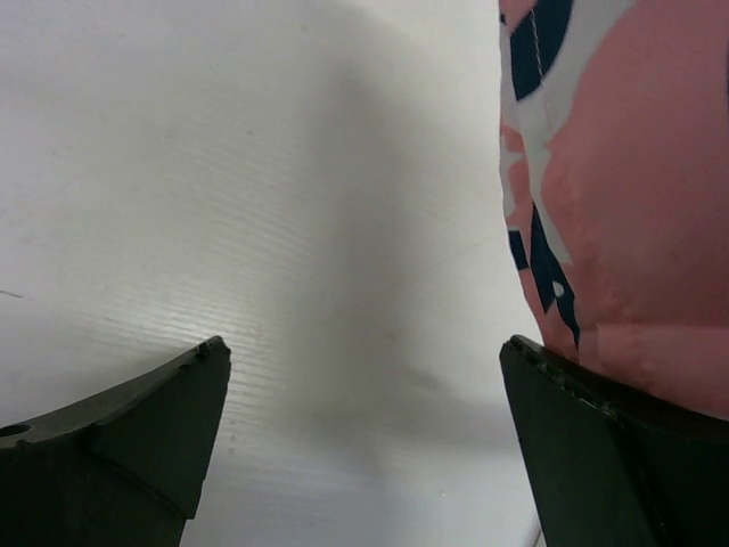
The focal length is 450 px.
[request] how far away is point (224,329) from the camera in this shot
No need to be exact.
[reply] 181 mm
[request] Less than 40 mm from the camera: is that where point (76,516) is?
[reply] no
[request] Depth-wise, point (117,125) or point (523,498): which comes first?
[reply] point (117,125)
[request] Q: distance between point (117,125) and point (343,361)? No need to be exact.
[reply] 135 mm
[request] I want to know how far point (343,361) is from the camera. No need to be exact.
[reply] 200 mm
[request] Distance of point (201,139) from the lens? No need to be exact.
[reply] 193 mm
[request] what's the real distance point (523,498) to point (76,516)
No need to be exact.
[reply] 211 mm
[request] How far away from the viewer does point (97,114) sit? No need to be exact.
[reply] 177 mm
